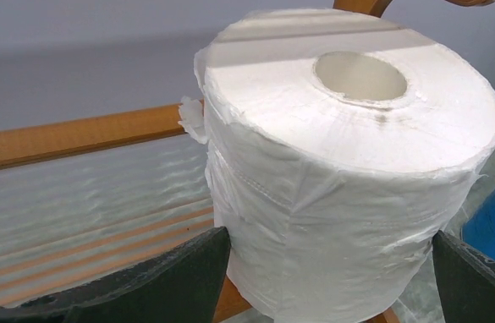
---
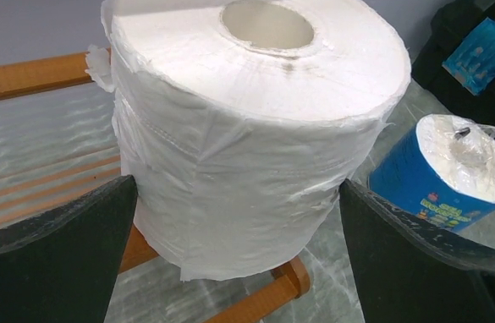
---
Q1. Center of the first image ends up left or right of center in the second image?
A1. Left.

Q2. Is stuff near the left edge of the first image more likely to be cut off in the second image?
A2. Yes.

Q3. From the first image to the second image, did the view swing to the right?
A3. Yes.

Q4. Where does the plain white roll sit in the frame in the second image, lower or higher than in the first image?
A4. Higher.

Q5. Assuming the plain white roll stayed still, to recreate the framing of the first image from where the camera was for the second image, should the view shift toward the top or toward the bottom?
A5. Toward the top.

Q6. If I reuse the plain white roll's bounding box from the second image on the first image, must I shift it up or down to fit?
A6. Down.

